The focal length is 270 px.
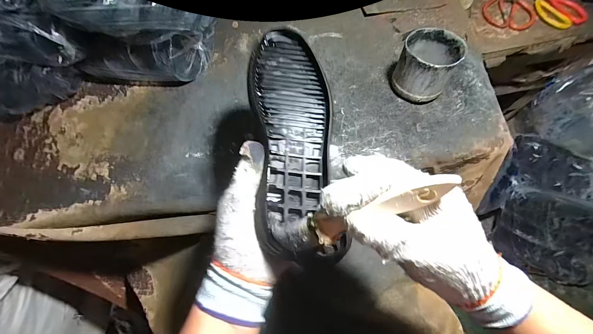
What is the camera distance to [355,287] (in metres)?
0.401

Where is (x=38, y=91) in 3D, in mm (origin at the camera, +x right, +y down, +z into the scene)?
(-460, -134, 478)

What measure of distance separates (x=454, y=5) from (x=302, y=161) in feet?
1.907

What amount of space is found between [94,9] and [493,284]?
0.573 meters

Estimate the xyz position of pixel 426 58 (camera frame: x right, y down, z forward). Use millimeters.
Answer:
(243, -203, 503)

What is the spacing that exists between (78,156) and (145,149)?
0.122 meters

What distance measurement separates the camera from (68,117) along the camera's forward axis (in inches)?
20.34

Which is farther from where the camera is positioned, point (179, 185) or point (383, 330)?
point (179, 185)

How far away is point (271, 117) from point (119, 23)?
308 mm

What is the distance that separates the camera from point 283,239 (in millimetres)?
230

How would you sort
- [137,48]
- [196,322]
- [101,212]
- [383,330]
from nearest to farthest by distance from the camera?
[196,322], [383,330], [101,212], [137,48]

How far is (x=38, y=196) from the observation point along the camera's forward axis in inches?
17.96

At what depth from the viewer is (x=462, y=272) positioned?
0.186 meters

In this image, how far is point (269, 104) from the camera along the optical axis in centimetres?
31.4

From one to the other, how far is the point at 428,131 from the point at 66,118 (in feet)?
2.208

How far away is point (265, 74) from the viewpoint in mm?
329

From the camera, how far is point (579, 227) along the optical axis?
776 mm

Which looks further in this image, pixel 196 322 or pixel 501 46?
pixel 501 46

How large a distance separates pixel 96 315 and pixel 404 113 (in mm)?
991

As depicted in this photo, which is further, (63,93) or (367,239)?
(63,93)

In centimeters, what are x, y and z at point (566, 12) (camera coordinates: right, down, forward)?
(63.5, -36.4, 63.3)

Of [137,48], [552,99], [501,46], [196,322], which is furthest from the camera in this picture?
[552,99]

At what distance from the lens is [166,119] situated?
50.7 centimetres
